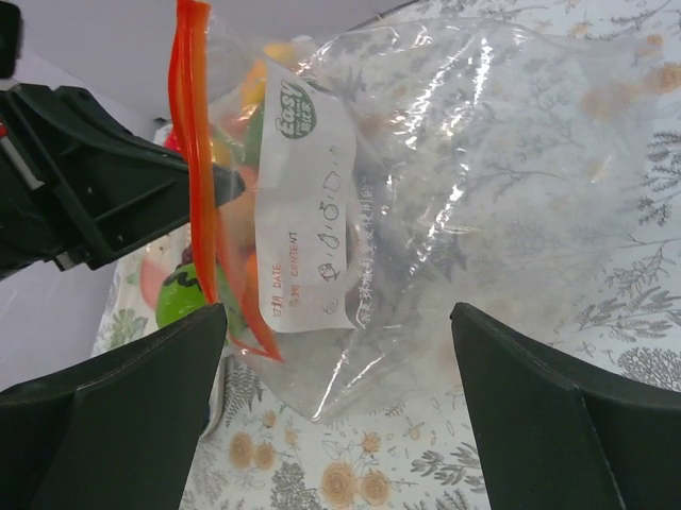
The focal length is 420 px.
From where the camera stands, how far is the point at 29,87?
213 millimetres

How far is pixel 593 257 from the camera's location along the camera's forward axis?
0.333 m

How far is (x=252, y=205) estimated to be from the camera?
228 millimetres

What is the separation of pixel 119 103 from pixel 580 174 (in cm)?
92.6

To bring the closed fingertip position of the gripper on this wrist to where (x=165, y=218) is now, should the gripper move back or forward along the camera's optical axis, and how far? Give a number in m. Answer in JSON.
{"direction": "forward", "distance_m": 0.088}

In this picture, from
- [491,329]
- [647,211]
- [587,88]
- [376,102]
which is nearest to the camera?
[491,329]

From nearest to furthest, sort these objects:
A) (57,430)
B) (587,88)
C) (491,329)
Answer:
(57,430), (491,329), (587,88)

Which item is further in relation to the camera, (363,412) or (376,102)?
(376,102)

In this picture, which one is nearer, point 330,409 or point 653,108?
point 653,108

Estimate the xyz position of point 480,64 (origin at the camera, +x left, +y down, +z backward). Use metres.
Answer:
(-0.154, -0.216, -0.458)

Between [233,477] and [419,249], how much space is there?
1.122 feet

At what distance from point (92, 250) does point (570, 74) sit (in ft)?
1.397

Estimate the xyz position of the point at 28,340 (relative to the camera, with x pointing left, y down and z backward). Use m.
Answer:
(0.570, 0.148, -0.753)

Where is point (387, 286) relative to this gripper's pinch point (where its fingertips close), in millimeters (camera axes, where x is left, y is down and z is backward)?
(-51, 9, -292)

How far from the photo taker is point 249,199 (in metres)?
0.230

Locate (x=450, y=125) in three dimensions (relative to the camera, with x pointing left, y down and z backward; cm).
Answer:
(-12.0, -14.7, -45.7)

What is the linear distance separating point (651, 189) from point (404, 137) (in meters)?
0.253

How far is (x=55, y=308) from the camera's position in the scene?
790 millimetres

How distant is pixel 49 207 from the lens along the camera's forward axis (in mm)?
223

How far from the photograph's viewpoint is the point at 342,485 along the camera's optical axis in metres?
0.402

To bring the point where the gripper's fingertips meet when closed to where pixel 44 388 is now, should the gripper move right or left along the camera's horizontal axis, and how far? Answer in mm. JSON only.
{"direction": "left", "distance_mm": 50}

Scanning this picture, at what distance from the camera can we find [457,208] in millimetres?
420

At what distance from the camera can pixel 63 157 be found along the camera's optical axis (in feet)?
0.729

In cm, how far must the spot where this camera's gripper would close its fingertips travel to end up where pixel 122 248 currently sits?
15.2

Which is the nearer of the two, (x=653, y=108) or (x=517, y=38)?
(x=653, y=108)

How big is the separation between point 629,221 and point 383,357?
24.3 cm

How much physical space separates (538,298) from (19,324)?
84.8 cm
